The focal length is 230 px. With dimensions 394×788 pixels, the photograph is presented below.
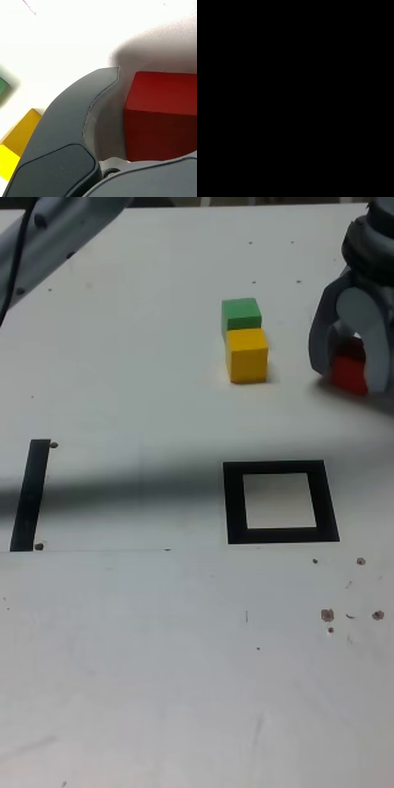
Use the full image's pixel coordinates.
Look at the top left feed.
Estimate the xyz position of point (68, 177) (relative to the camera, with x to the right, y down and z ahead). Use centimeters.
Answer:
(-0.8, 2.2, 6.8)

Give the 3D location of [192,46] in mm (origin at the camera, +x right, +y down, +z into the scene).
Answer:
(53, -30, 127)

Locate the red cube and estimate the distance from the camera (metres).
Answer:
[164,114], 0.106 metres

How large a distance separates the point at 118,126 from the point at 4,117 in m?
0.14

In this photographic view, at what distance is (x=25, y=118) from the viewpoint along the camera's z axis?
0.19 metres

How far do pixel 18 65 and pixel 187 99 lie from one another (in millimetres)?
122

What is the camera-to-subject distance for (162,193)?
0.179ft

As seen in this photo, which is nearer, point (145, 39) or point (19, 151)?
point (145, 39)

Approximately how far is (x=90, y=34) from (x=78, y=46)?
1.2 centimetres

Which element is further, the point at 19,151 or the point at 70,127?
the point at 19,151

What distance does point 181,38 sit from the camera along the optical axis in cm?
12.6

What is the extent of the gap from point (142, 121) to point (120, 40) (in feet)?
0.18

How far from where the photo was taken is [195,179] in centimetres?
5.6

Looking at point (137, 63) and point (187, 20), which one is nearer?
point (187, 20)

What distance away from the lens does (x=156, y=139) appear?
113 mm

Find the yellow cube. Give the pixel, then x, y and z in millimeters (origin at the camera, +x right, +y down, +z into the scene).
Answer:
(12,145), at (-60, 33, 171)

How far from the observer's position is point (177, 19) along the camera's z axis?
121 mm

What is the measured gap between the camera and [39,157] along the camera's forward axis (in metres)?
0.08

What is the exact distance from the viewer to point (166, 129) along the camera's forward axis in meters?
0.11
